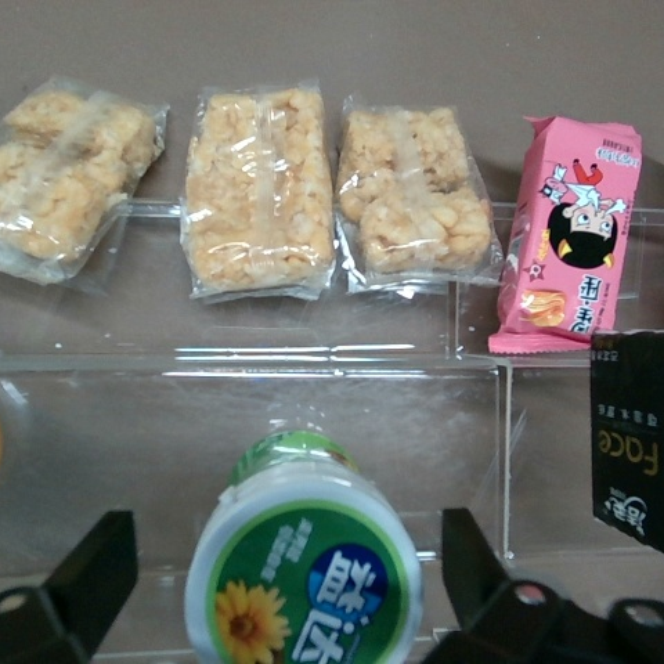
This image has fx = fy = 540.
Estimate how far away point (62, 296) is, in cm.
28.0
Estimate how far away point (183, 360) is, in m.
0.284
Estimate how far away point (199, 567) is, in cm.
11.9
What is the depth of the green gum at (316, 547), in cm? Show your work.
True span ≈ 5.0 cm
Endpoints: (195, 547), (414, 547)
Span in the image = 414 − 195 = 219 px
Distance = focal length × true span / span in the image = 540 × 5.0 / 219 = 12.3 cm
